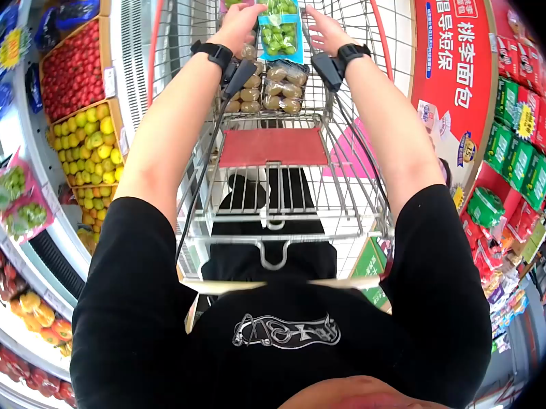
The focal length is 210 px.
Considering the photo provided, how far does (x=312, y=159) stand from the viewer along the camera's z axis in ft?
1.616

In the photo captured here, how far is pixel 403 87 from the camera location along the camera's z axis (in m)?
0.999

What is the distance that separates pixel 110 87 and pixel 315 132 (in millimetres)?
639

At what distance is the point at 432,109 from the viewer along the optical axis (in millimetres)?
840

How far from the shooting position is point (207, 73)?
0.229 m

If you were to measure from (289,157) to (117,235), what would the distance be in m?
0.420

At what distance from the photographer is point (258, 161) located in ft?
1.620

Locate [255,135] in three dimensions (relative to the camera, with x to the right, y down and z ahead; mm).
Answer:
(-46, -195, 565)

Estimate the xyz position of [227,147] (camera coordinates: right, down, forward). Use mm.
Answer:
(-118, -149, 527)

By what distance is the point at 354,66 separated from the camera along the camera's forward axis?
9.89 inches

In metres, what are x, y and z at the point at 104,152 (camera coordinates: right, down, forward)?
(-0.558, -0.177, 0.516)

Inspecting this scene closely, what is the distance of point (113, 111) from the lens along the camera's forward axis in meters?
0.453

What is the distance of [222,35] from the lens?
0.735 feet

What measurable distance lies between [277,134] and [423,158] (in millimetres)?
443

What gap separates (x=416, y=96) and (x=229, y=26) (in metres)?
1.272

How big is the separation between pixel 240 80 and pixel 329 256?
0.475m

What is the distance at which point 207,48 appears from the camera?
8.86 inches
